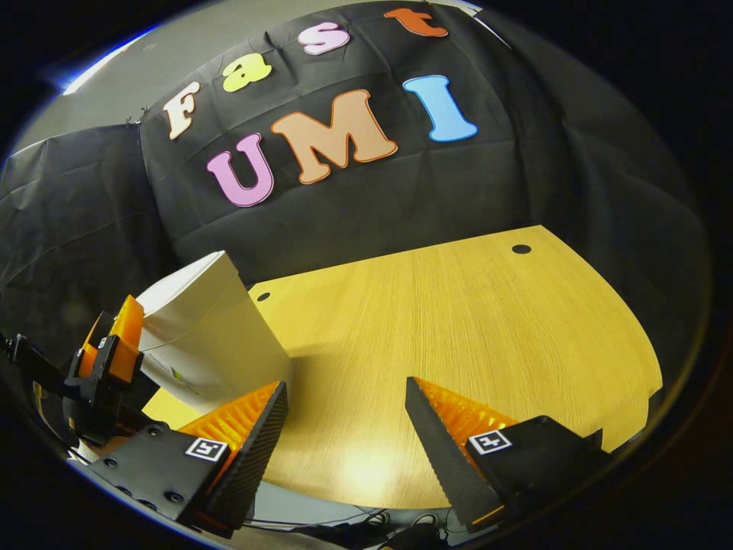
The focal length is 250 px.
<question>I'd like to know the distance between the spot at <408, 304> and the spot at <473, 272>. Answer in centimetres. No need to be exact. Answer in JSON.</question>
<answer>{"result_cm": 19}</answer>
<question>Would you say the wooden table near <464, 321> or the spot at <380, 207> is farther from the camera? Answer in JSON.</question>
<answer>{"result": "spot at <380, 207>"}</answer>
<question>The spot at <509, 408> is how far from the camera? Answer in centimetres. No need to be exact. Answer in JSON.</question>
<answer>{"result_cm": 24}</answer>
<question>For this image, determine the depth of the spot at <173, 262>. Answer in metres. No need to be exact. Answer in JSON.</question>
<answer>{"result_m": 1.05}</answer>
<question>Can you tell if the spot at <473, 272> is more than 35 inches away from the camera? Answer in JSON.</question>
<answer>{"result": false}</answer>
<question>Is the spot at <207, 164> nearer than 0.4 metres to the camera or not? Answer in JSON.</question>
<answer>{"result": false}</answer>
